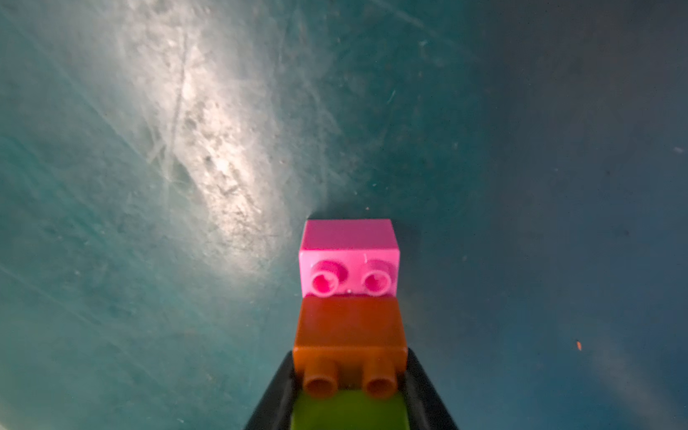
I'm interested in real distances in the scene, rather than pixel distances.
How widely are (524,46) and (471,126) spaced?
0.02 metres

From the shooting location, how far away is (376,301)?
3.38 inches

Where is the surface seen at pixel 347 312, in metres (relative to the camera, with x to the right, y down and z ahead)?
(0.001, 0.027, 0.083)

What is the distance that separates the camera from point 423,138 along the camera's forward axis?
3.61 inches

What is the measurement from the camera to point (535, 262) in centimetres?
11.3

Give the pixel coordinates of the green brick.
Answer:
(348, 413)

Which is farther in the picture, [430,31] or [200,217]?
[200,217]

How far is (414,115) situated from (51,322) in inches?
6.78

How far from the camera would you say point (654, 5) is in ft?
0.26

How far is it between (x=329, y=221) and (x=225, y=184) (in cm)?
3.8

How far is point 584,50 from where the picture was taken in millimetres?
82

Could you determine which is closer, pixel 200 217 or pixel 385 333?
pixel 385 333

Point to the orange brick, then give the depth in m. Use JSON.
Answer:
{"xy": [348, 327], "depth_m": 0.079}

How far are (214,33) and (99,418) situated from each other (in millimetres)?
196

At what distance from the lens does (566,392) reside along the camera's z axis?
0.15 m

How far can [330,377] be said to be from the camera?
0.07m

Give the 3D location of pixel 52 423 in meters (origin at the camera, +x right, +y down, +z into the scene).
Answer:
(-0.163, 0.109, 0.153)

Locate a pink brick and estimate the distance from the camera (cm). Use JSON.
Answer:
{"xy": [348, 246], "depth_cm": 8.6}

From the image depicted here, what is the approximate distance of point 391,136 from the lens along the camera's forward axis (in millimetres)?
91

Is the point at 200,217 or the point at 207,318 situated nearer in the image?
the point at 200,217
